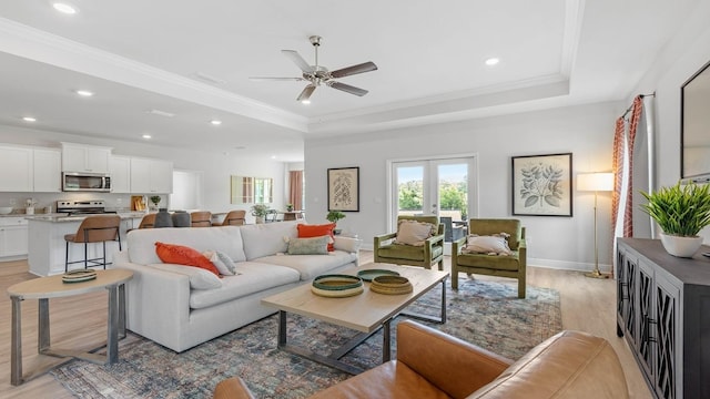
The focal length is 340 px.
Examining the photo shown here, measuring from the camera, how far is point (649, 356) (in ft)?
5.94

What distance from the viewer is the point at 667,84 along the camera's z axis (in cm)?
311

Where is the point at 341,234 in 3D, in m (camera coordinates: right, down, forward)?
(-0.21, 0.52, 5.01)

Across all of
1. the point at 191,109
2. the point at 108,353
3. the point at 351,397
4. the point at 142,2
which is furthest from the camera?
the point at 191,109

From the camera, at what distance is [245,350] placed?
2451mm

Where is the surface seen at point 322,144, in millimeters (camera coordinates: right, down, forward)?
(-735, -1234, 7555)

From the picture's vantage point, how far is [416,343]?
1373mm

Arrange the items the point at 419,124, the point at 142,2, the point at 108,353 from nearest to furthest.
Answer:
1. the point at 108,353
2. the point at 142,2
3. the point at 419,124

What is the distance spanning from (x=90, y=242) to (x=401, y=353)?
4786 millimetres

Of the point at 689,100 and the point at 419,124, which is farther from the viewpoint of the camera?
the point at 419,124

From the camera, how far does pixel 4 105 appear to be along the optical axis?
498 cm

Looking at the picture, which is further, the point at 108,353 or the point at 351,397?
the point at 108,353

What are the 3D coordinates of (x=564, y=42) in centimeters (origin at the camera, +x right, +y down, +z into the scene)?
(222, -167, 357)

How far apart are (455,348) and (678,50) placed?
3381 mm

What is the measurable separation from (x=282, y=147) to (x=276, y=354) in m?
7.12

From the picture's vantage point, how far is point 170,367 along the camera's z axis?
222cm

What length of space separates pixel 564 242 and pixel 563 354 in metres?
5.23

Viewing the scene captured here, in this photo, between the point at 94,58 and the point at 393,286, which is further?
the point at 94,58

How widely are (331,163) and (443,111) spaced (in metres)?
2.88

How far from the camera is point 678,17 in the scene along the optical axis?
2.58m

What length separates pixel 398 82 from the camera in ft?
15.7

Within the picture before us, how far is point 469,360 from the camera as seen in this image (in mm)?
1199

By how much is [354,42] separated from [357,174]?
3.70 m
